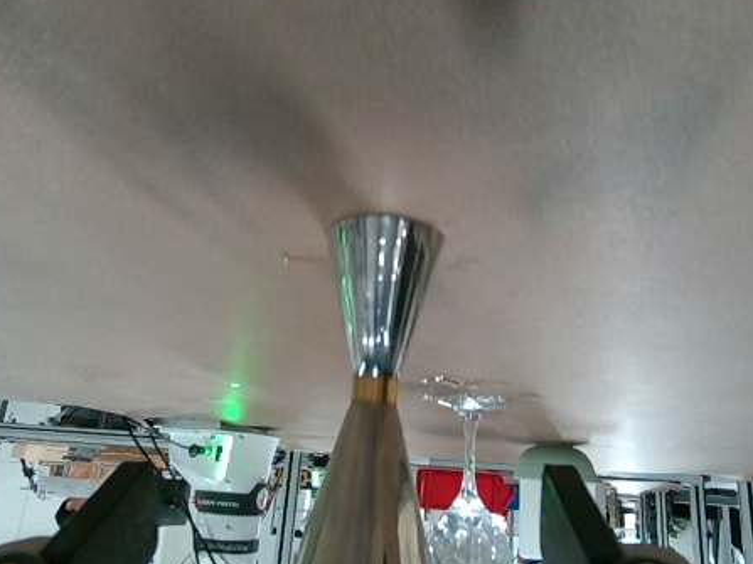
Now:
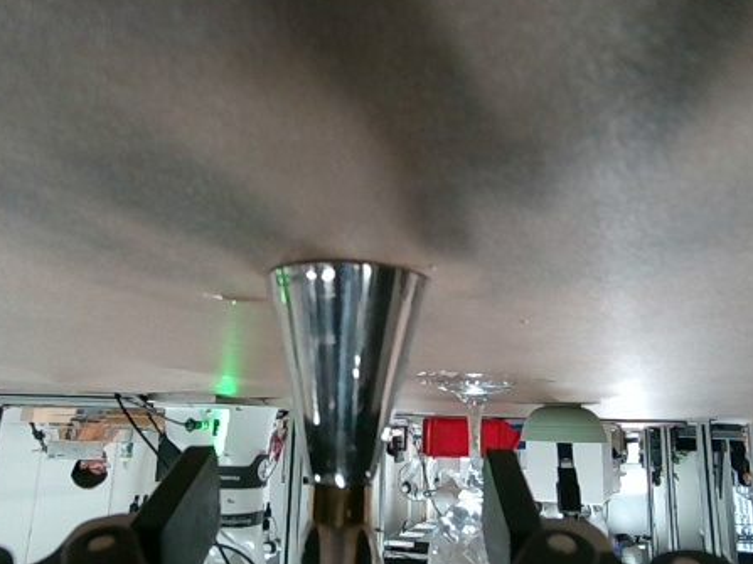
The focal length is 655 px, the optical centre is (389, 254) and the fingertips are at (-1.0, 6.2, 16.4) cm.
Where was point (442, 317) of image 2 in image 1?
[452, 287]
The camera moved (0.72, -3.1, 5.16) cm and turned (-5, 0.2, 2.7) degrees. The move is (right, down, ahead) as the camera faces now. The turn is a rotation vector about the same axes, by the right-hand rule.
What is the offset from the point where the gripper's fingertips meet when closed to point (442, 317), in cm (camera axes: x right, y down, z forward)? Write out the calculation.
In image 1: (452, 287)
Lens distortion: small
Without the rotation = (452, 287) rotated by (5, -0.2, -2.7) degrees = (450, 227)
Parallax in y = 227 - 317 = -90 px
Pixels from centre = 227 - 254 = -27 px
Depth = (focal length * move down - pixels from centre * move ahead) / parallax = (655 * (-3.1) - (-27) * 5.16) / (-90) = (-2030.5 - (-139.32)) / (-90) = -1891.18 / (-90) = 21.0 cm
Right of the camera = (x - centre x) * depth / focal length = (442 - 389) * 21.0 / 655 = 1.7 cm
Down from the camera = (y - centre y) * depth / focal length = (317 - 254) * 21.0 / 655 = 2.0 cm
From the fingertips = (right, down, depth) - fingertips = (1.7, 2.0, 21.0) - (-1.0, 6.2, 16.4) = (2.7, -4.2, 4.6) cm
Would closing now pinch that exact spot? no
